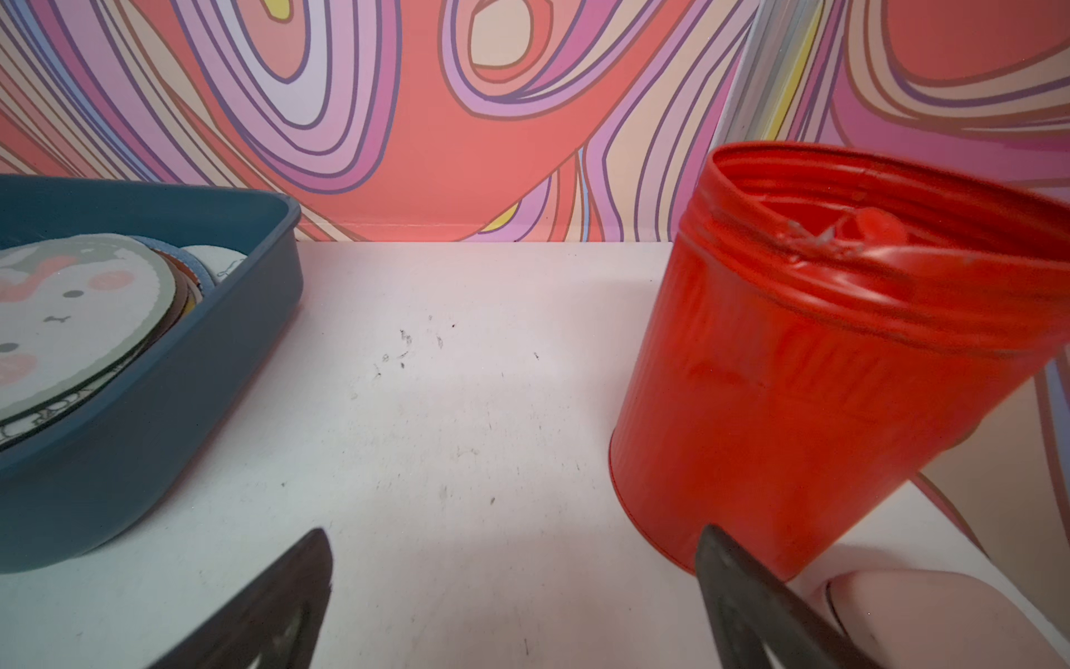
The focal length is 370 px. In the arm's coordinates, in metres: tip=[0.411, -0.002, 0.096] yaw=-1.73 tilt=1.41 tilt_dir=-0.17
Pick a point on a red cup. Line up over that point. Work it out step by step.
Red cup: pixel (864, 303)
Spot straight below the gripper: (500, 662)
Error right in the image ≈ 0.083 m
Error up in the image ≈ 0.036 m
Image right, in the arm's axes = (cos(yaw), sin(yaw)) = (cos(-1.73), sin(-1.73)) = (-0.159, -0.987)
Image up, in the arm's axes = (-sin(yaw), cos(yaw)) = (0.987, -0.159)
Move = error right · image right + error up · image up = 0.083 · (-0.159, -0.987) + 0.036 · (0.987, -0.159) = (0.022, -0.088) m
Goal = tip + move = (0.411, -0.002) + (0.022, -0.088) = (0.433, -0.090) m
Length of the move = √(0.022² + (-0.088)²) = 0.091 m
Lined up already (within 0.02 m)? 0.091 ≥ 0.02, so no
